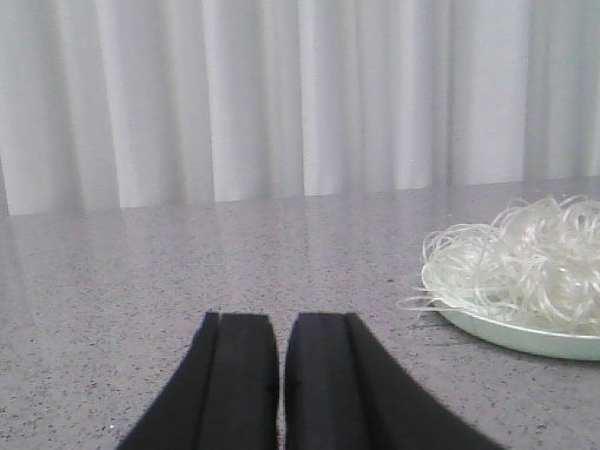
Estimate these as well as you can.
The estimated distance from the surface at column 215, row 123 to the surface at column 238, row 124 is 0.032 m.
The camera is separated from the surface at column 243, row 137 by 0.788 m.
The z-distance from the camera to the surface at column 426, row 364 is 0.350 m.
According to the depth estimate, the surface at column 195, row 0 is 0.738 m from the camera.
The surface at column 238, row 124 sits 0.782 m from the camera.
